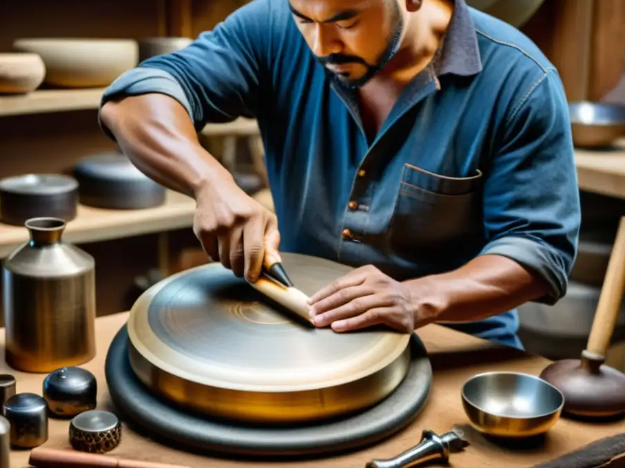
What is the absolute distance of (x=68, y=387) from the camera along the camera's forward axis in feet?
5.01

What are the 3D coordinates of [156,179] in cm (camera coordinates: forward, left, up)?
(198, 33, 11)

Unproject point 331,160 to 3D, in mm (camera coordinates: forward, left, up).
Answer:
(2177, -43, 169)

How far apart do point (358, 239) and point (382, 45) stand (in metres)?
0.46

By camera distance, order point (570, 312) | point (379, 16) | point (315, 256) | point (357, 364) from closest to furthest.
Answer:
1. point (357, 364)
2. point (379, 16)
3. point (315, 256)
4. point (570, 312)

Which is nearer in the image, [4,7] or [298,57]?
[298,57]

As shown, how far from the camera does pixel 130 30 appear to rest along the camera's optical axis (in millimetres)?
3954

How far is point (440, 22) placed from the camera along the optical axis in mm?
2087

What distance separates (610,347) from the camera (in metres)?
3.76

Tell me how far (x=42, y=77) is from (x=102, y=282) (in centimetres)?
100

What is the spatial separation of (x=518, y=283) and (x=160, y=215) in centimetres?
202

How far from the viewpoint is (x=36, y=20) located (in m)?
3.68

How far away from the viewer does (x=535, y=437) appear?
1.50 meters

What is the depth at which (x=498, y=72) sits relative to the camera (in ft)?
6.60

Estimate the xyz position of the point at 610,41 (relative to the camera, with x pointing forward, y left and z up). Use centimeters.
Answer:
(399, -126, 82)

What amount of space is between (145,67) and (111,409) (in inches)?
34.1

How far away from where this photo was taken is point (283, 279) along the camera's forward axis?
5.49ft

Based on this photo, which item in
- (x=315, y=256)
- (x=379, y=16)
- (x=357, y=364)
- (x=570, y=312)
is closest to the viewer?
(x=357, y=364)

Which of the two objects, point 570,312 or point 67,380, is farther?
point 570,312

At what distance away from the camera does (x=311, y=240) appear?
2197 mm

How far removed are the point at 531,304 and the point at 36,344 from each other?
2.38 m

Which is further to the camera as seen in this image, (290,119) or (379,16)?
(290,119)

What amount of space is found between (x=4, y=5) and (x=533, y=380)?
2.76 m
